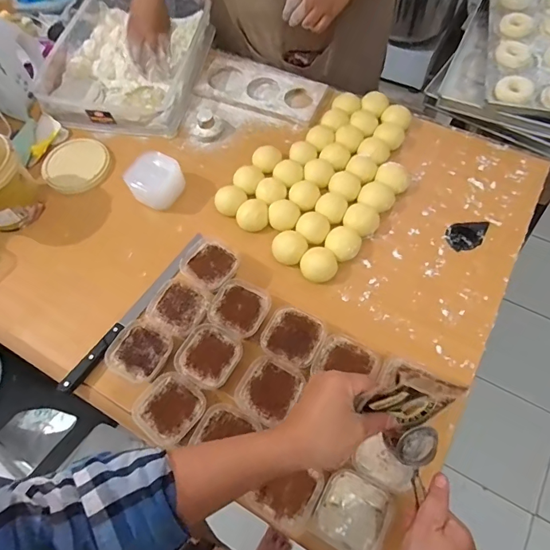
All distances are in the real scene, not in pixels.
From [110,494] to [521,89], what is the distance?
876 millimetres

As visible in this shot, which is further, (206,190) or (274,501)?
(206,190)

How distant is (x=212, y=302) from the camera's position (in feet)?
1.965

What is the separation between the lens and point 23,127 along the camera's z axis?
2.703 ft

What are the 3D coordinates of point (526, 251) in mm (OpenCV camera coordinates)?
(995, -92, 1632)

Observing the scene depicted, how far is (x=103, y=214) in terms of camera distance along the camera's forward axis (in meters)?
0.736

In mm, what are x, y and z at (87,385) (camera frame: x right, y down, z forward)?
(-269, 159, 592)

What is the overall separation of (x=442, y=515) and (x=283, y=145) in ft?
2.028

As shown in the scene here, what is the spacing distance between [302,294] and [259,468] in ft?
1.108

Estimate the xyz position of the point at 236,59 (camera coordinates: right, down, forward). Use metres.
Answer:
(-0.085, -0.477, 0.913)

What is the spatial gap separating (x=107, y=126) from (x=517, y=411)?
1.433m

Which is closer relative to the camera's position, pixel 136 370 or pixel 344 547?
pixel 344 547

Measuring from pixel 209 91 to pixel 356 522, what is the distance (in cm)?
79.3

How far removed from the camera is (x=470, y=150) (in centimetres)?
75.6

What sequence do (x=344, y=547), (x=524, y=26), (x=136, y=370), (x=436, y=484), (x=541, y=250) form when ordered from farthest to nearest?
(x=541, y=250) > (x=524, y=26) > (x=136, y=370) > (x=344, y=547) > (x=436, y=484)

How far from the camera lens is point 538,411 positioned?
1273mm

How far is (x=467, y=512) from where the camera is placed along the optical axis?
1170mm

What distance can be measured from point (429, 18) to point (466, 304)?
143.8cm

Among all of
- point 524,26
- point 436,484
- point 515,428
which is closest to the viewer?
point 436,484

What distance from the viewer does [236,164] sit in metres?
0.752

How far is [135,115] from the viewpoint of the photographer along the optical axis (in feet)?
2.660

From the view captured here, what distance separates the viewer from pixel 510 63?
31.14 inches

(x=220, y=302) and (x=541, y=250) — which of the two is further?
(x=541, y=250)
